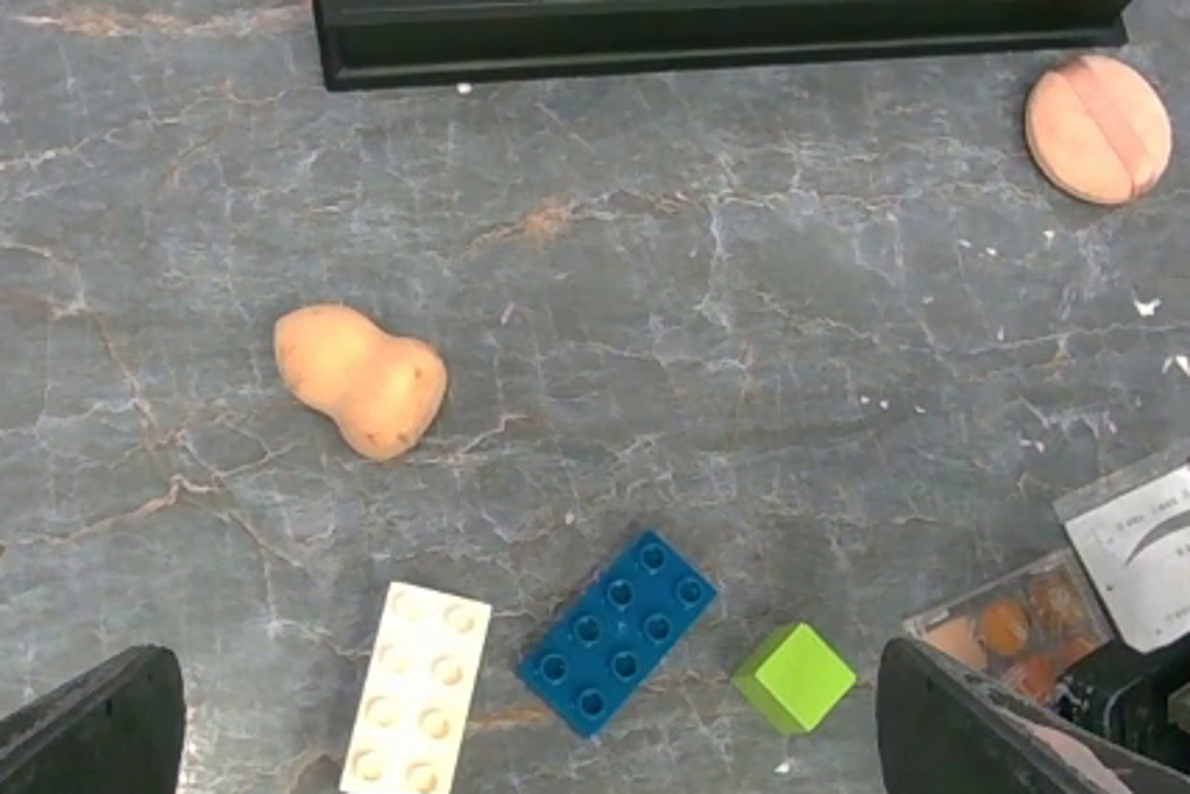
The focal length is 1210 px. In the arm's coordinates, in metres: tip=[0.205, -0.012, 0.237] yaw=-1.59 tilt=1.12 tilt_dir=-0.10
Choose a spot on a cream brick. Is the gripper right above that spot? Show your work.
Cream brick: at (416, 695)
Spot straight below the gripper: (412, 750)
Offset right in the picture ≈ 0.001 m
Offset up in the picture ≈ 0.016 m
Picture right, in the arm's axes = (cos(yaw), sin(yaw)) = (cos(-1.59), sin(-1.59)) = (-0.019, -1.000)
Picture up, in the arm's axes = (-sin(yaw), cos(yaw)) = (1.000, -0.019)
Move = offset right × picture right + offset up × picture up = 0.001 × (-0.019, -1.000) + 0.016 × (1.000, -0.019) = (0.016, -0.001) m
New position = tip + move = (0.205, -0.012) + (0.016, -0.001) = (0.221, -0.013) m
Distance to move = √(0.016² + (-0.001)²) = 0.016 m
Lined up (within 0.02 m)? 0.016 < 0.02, so yes
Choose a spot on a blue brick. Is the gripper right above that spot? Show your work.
Blue brick: at (620, 633)
Spot straight below the gripper: (412, 750)
Offset right in the picture ≈ 0.065 m
Offset up in the picture ≈ 0.037 m
Picture right, in the arm's axes = (cos(yaw), sin(yaw)) = (cos(-1.59), sin(-1.59)) = (-0.019, -1.000)
Picture up, in the arm's axes = (-sin(yaw), cos(yaw)) = (1.000, -0.019)
Move = offset right × picture right + offset up × picture up = 0.065 × (-0.019, -1.000) + 0.037 × (1.000, -0.019) = (0.036, -0.066) m
New position = tip + move = (0.205, -0.012) + (0.036, -0.066) = (0.241, -0.078) m
Distance to move = √(0.036² + (-0.066)²) = 0.075 m
Lined up (within 0.02 m)? 0.075 ≥ 0.02, so no
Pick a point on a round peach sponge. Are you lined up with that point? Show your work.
Round peach sponge: at (1099, 129)
Spot straight below the gripper: (412, 750)
Offset right in the picture ≈ 0.254 m
Offset up in the picture ≈ 0.231 m
Picture right, in the arm's axes = (cos(yaw), sin(yaw)) = (cos(-1.59), sin(-1.59)) = (-0.019, -1.000)
Picture up, in the arm's axes = (-sin(yaw), cos(yaw)) = (1.000, -0.019)
Move = offset right × picture right + offset up × picture up = 0.254 × (-0.019, -1.000) + 0.231 × (1.000, -0.019) = (0.226, -0.258) m
New position = tip + move = (0.205, -0.012) + (0.226, -0.258) = (0.431, -0.270) m
Distance to move = √(0.226² + (-0.258)²) = 0.343 m
Lined up (within 0.02 m)? 0.343 ≥ 0.02, so no
